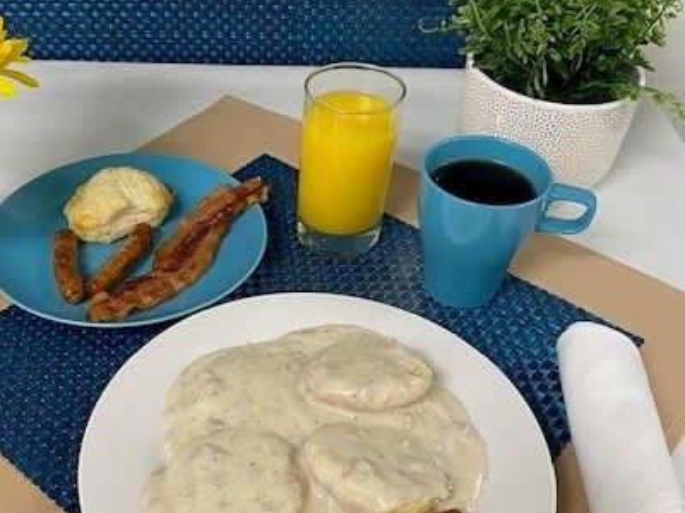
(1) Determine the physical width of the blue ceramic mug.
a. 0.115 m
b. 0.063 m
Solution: a
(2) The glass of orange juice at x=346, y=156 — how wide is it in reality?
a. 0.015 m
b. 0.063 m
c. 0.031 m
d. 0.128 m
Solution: b
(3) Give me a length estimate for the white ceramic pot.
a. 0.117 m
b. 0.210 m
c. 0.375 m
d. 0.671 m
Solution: a
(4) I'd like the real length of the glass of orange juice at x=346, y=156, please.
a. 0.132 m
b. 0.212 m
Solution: a
